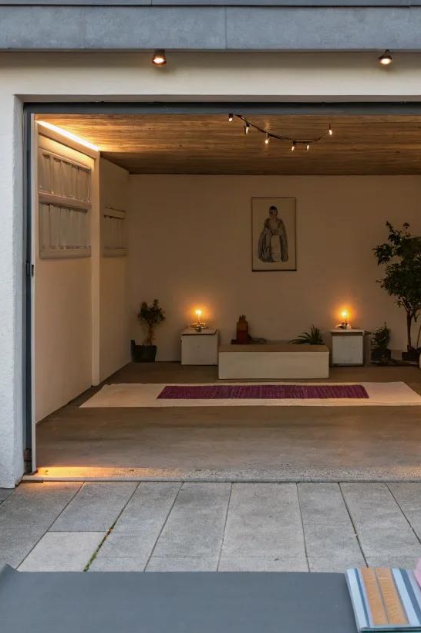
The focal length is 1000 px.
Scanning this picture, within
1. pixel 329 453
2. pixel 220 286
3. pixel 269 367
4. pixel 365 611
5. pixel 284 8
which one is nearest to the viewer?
pixel 365 611

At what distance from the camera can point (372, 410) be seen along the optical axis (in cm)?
894

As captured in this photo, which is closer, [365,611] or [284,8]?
[365,611]

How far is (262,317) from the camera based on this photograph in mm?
13168

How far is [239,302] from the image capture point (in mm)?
13181

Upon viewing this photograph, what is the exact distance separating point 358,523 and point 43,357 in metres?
4.04

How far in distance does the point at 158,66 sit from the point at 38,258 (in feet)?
8.40

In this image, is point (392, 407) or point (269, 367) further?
point (269, 367)

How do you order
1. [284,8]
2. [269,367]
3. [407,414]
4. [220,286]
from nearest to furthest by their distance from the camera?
[284,8], [407,414], [269,367], [220,286]

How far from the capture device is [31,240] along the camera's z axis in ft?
20.5

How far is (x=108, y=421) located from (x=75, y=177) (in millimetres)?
2475

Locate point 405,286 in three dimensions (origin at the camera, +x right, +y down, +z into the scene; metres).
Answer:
(2.41, -0.36, 12.25)

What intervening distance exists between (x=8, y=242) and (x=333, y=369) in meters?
6.78

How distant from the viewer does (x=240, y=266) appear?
1312cm

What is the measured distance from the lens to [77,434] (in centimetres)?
782

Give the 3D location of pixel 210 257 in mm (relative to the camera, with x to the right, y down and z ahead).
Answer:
(-5, -778, 13102)

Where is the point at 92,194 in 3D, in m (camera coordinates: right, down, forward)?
(-1.22, -1.26, 10.30)

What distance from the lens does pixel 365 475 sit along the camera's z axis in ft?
20.3

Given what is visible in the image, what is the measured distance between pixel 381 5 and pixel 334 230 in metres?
7.50

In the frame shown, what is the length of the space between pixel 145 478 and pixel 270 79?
254 centimetres

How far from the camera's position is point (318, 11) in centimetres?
560

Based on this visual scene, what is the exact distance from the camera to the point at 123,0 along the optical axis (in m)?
5.60

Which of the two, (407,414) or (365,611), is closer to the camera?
(365,611)
